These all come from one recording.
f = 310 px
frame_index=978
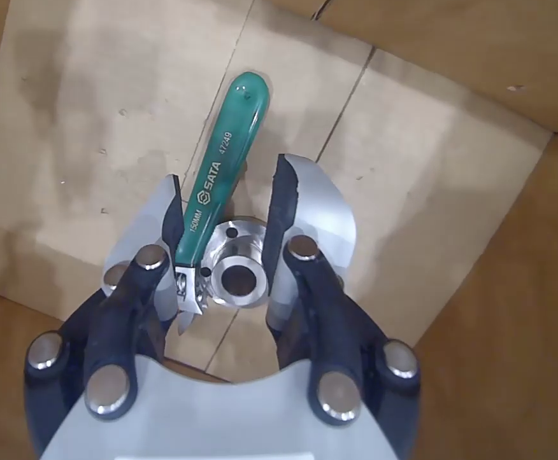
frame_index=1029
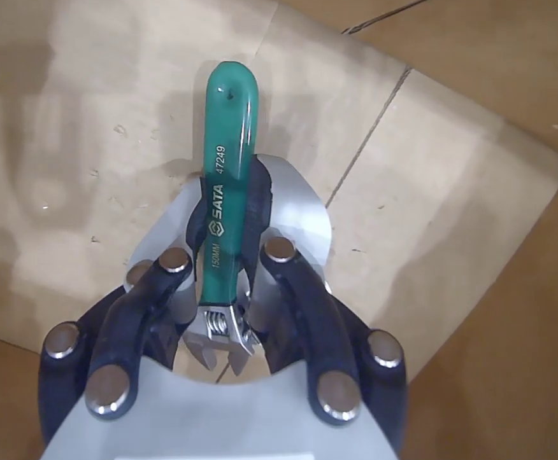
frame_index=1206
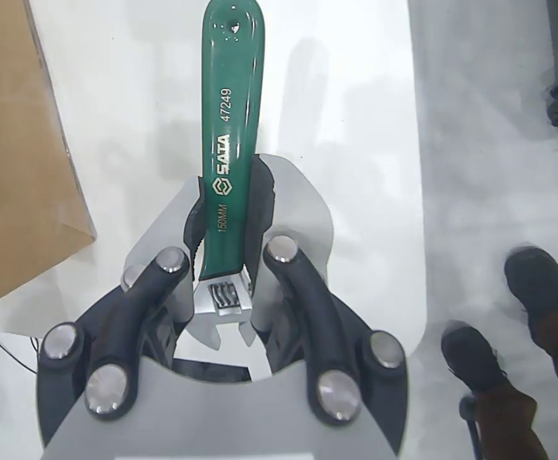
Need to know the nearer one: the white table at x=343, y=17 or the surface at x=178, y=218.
The surface at x=178, y=218
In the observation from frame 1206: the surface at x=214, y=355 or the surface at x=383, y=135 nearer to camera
The surface at x=383, y=135
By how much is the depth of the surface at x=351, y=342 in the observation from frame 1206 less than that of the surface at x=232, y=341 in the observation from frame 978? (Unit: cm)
12.6 centimetres
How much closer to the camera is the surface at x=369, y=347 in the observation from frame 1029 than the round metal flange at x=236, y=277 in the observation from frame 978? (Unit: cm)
8.6 centimetres
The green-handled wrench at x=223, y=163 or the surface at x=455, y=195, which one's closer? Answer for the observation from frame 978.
The green-handled wrench at x=223, y=163
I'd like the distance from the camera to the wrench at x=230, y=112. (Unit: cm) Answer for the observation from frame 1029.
Approximately 10.8 centimetres
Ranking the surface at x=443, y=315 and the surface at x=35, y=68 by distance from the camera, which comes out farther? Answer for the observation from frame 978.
The surface at x=443, y=315
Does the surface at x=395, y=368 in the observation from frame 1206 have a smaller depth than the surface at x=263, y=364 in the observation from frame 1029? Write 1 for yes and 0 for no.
1
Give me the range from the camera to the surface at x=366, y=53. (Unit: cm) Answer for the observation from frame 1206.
Approximately 14.6 centimetres
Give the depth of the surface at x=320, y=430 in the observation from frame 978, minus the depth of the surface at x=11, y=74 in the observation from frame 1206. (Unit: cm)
-9.7 centimetres
